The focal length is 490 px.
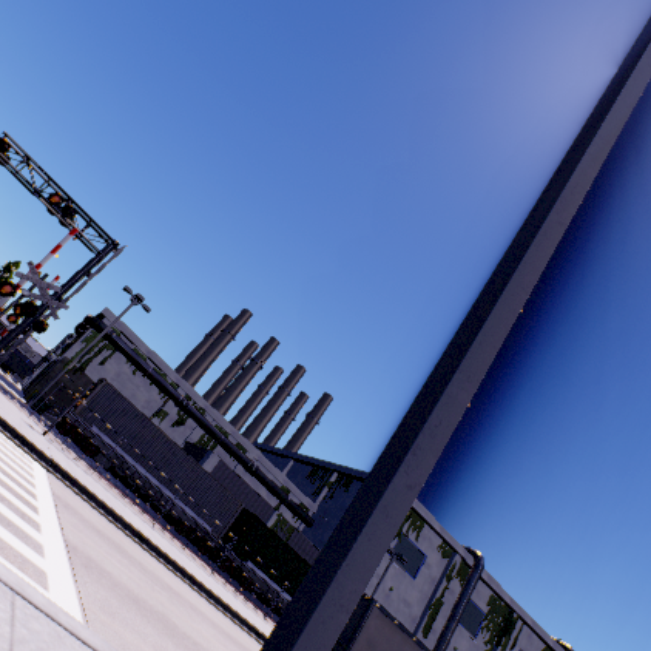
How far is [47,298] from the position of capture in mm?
20682

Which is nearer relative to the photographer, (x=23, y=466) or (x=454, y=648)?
(x=23, y=466)

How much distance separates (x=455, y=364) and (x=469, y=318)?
0.38 metres

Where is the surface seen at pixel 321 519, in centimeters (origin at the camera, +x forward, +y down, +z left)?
(5357, 2029, 80)

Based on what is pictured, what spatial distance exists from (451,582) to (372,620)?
33055 mm

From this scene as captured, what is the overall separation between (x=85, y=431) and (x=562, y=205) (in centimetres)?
2976

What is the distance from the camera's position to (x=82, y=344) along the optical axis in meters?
43.5

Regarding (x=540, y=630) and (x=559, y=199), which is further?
(x=540, y=630)

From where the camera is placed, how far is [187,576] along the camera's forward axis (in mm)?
15668

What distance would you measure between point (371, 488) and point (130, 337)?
47072mm

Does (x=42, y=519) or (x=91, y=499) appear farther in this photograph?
(x=91, y=499)

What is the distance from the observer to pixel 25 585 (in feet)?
12.0

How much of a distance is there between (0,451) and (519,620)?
60816mm

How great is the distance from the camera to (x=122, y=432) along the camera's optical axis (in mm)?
28920

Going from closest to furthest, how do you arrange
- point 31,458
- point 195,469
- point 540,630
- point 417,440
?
point 417,440, point 31,458, point 195,469, point 540,630

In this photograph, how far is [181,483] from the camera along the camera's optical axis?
3060 centimetres

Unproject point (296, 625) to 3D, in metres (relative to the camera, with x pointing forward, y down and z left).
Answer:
(2.14, 1.26, 0.14)

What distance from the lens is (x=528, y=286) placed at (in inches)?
123

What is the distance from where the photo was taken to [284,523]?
44715 mm

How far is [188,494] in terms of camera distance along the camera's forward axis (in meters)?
30.8

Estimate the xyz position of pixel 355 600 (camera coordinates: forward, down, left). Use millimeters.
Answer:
(2261, 1199, -112)

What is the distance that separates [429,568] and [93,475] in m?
38.0

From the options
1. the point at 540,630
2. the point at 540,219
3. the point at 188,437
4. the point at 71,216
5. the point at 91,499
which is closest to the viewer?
the point at 540,219
